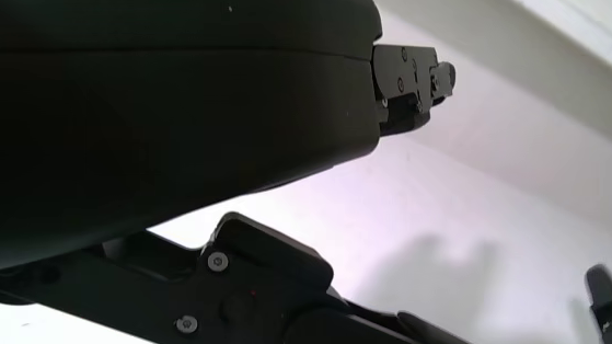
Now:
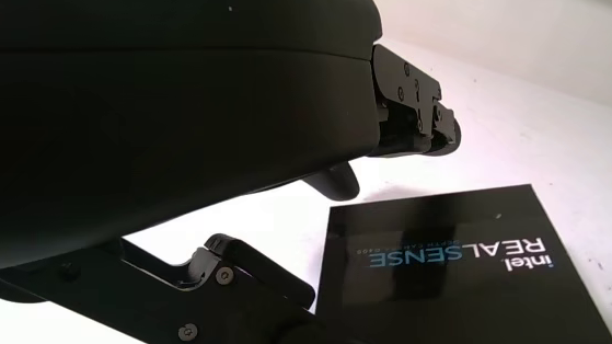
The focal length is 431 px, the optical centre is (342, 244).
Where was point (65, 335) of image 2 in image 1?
out of view
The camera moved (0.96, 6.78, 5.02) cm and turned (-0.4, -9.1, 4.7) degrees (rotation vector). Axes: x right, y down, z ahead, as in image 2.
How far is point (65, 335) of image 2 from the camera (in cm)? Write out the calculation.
Match in image 1: out of view, so can't triangulate
Estimated depth: about 17.7 cm
